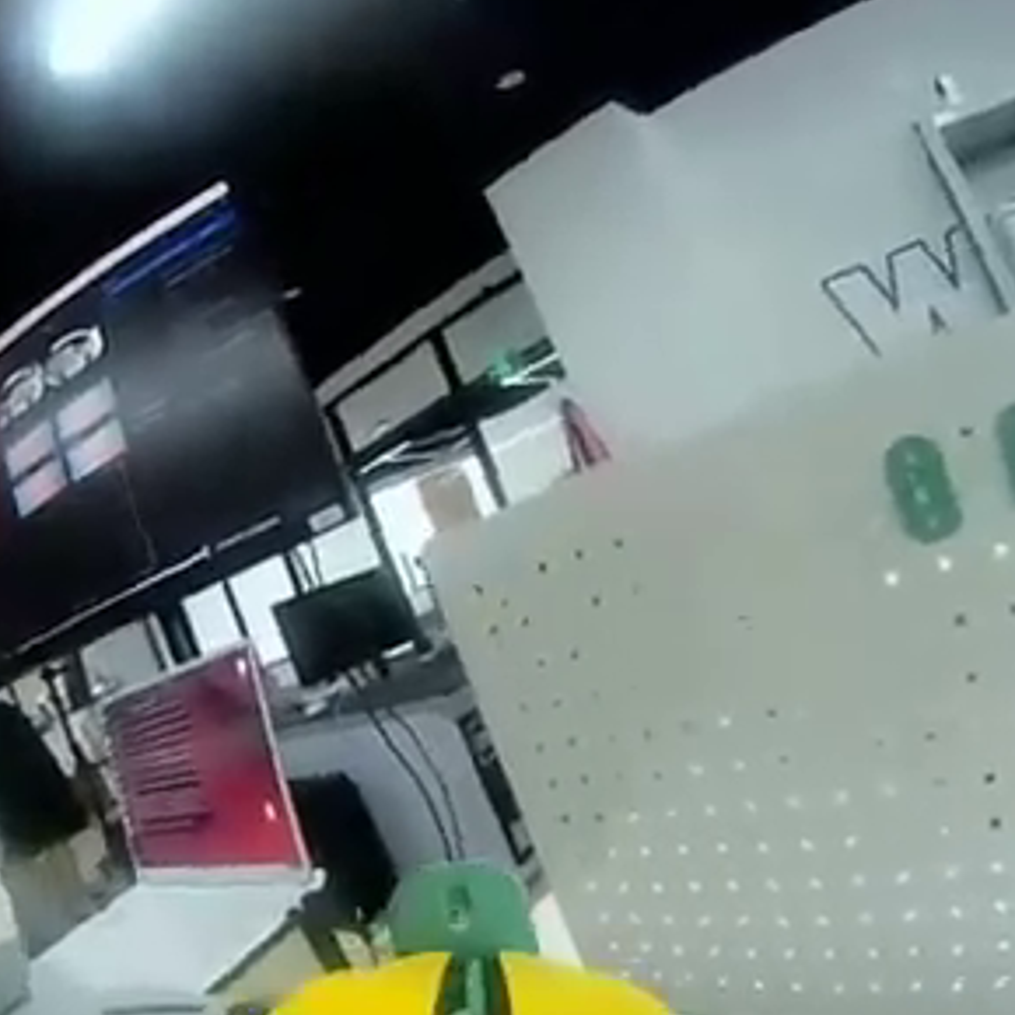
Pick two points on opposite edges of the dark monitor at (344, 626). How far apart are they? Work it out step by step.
True size ≈ 53.1 cm
Endpoints: (289, 646), (405, 605)
Apparent size = √((405 - 289)² + (646 - 605)²) = 123 px
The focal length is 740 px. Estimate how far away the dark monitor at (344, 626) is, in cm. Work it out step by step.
Distance = focal length · true size / apparent size = 740 · 53.1 / 123 = 319.5 cm
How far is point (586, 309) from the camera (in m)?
2.806
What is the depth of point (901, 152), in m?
1.928
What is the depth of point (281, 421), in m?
0.603
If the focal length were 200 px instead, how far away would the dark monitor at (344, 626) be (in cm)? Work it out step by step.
Distance = focal length · true size / apparent size = 200 · 53.1 / 123 = 86.3 cm
